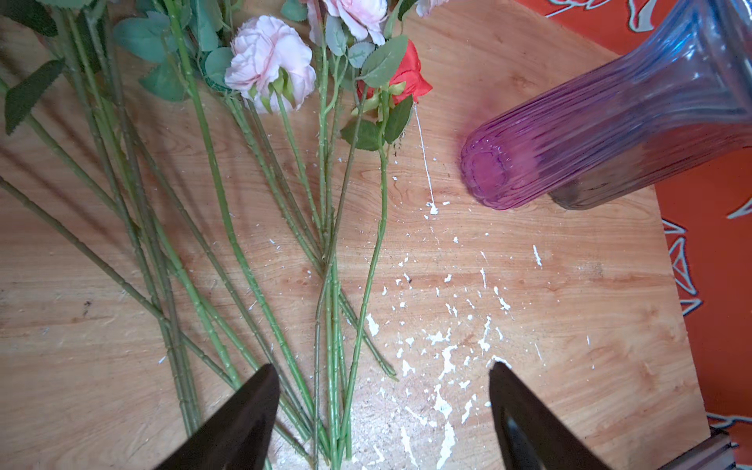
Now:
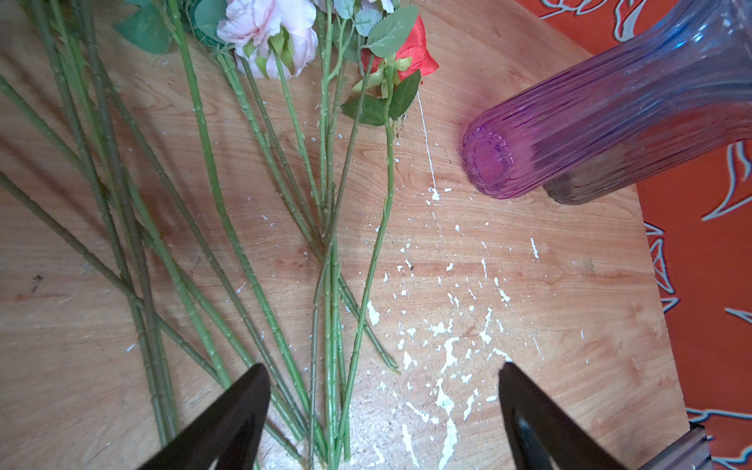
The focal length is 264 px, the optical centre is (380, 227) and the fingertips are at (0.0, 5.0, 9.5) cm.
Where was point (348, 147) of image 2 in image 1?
[346, 172]
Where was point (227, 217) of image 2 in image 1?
[238, 244]
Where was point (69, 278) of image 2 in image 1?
[112, 303]
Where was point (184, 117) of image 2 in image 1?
[199, 155]
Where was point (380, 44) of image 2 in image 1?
[373, 75]
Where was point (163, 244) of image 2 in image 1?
[184, 272]
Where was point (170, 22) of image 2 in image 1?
[183, 78]
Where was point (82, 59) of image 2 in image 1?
[113, 118]
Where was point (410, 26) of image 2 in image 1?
[401, 54]
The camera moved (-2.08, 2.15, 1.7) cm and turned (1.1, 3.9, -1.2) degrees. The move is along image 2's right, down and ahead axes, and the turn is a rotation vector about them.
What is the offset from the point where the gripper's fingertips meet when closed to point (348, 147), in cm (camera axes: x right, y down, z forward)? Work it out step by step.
Same point in image 1: (346, 172)
Lens distortion: small
With the camera's turn undone = (346, 172) rotated by (-1.1, -3.9, 1.2) degrees = (329, 176)
Disparity in y = 176 - 147 = 29 px
Pixels from centre = 176 - 227 = -51 px
Depth = (focal length * move down - pixels from centre * move ahead) / disparity = (264 * 2.15 - (-51) * 1.7) / 29 = (567.6 - (-86.7)) / 29 = 654.3 / 29 = 22.6 cm
Right of the camera ~ -2.7 cm
Down from the camera ~ -6.5 cm
From the fingertips = (right, down, depth) - fingertips = (-2.7, -6.5, 22.6) - (0.0, 5.0, 9.5) = (-2.7, -11.5, 13.1) cm
Between the fingers? no
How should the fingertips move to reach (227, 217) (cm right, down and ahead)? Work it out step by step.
Same point in image 1: (238, 244)
Lens distortion: small, but non-square pixels can throw off triangulation
Depth by eye ~ 18.3 cm
Right of the camera = (x - centre x) * depth / focal length = (227 - 380) * 18.3 / 264 = -10.6 cm
Down from the camera = (y - centre y) * depth / focal length = (217 - 227) * 18.3 / 264 = -0.7 cm
From the fingertips = (right, down, depth) - fingertips = (-10.6, -0.7, 18.3) - (0.0, 5.0, 9.5) = (-10.6, -5.7, 8.8) cm
Between the fingers? no
